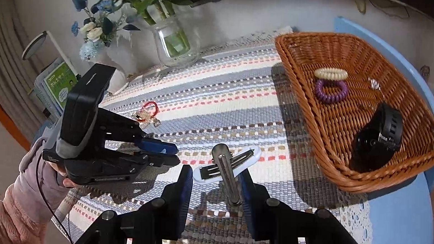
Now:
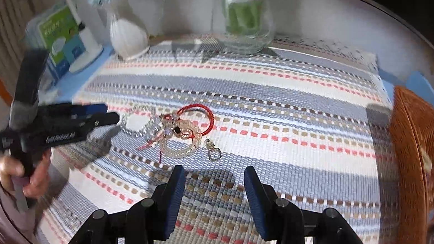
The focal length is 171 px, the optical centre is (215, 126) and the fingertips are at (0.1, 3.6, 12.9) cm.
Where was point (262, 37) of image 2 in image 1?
[193, 52]
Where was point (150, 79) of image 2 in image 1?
[128, 100]
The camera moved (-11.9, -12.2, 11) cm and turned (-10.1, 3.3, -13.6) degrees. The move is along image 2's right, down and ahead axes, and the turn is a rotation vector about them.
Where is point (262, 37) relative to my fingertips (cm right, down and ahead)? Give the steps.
In image 1: (193, 52)
Lens distortion: too large to triangulate
Estimated depth ≈ 28.1 cm
Right of the camera ≈ 8.9 cm
Down from the camera ≈ -16.8 cm
From the fingertips = (right, down, depth) - fingertips = (8.9, -16.8, 28.1) - (0.1, 3.6, 12.9) = (8.8, -20.4, 15.2) cm
Is that point where the fingertips would close? no
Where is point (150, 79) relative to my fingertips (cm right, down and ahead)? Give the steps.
In image 1: (128, 100)
Lens distortion: too large to triangulate
Estimated depth ≈ 30.4 cm
Right of the camera ≈ -12.5 cm
Down from the camera ≈ -9.2 cm
From the fingertips = (right, down, depth) - fingertips = (-12.5, -9.2, 30.4) - (0.1, 3.6, 12.9) = (-12.6, -12.8, 17.5) cm
Is that point where the fingertips would close? no
